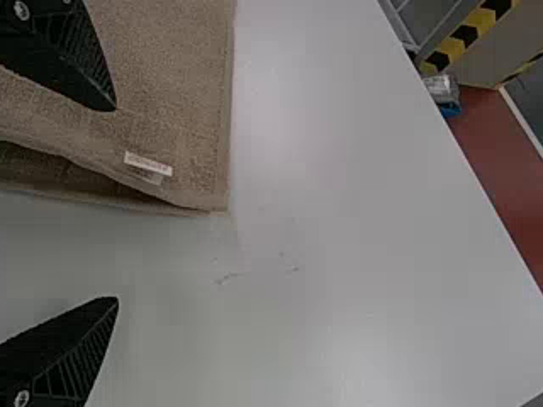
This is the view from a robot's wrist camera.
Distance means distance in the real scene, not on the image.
The spot at pixel (263, 348) from the spot at pixel (82, 114), distance? 18.7 cm.
Find the small white label. Give the pixel, then the depth in centimetres. (148, 163), 21.6 cm
Need to know the nearer one: the spot at pixel (418, 109) or the brown towel at pixel (170, 77). The brown towel at pixel (170, 77).
